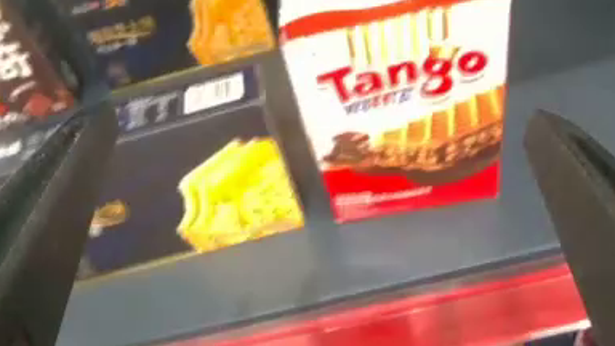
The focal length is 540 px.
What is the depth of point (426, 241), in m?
0.307
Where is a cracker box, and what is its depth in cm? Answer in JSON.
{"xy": [394, 28], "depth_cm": 22.7}
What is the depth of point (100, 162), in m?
0.120
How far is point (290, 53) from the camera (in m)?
0.236
